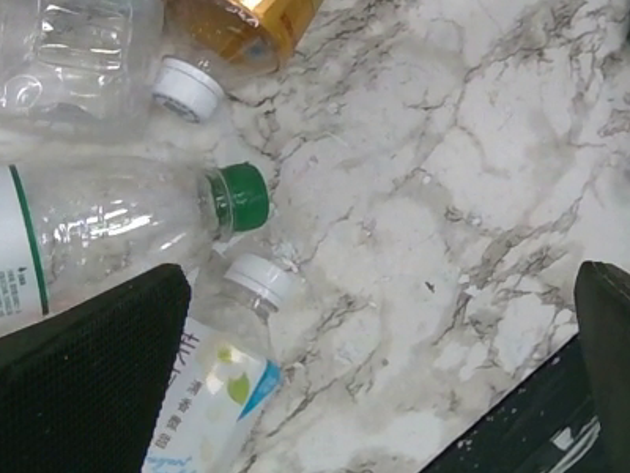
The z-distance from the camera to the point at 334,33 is 38.9 centimetres.
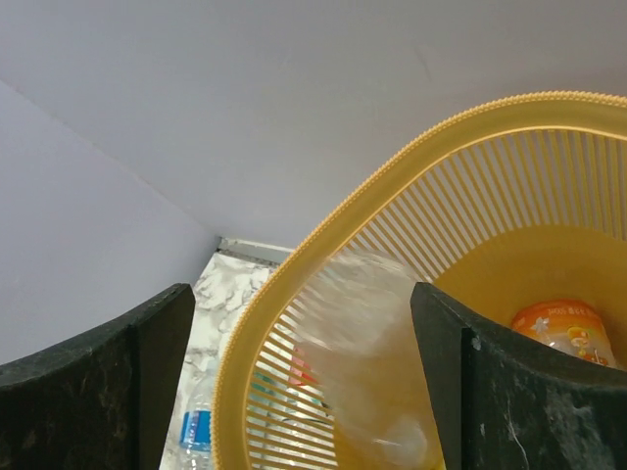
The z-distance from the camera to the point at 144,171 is 74.3 centimetres.
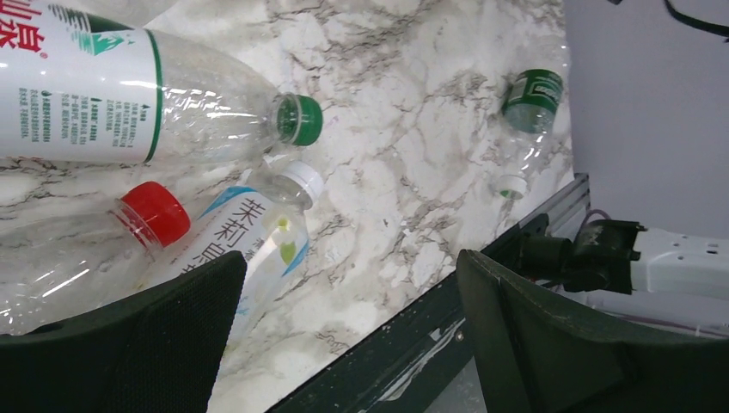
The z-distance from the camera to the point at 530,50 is 55.0 centimetres.
